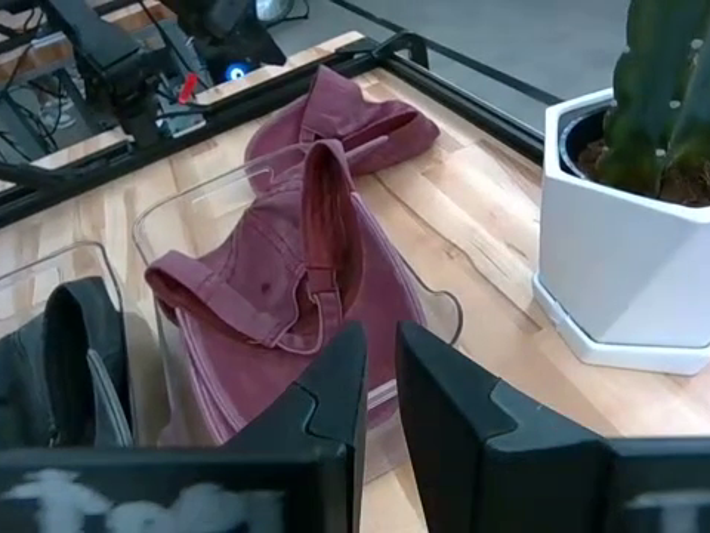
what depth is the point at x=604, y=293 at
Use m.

0.283 meters

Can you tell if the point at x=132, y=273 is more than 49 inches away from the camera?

Nope

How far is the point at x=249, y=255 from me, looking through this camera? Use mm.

401 millimeters

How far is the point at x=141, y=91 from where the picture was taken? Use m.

0.640 meters

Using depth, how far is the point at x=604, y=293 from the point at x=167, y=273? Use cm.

27.5 centimeters

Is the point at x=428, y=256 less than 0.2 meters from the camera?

Nope

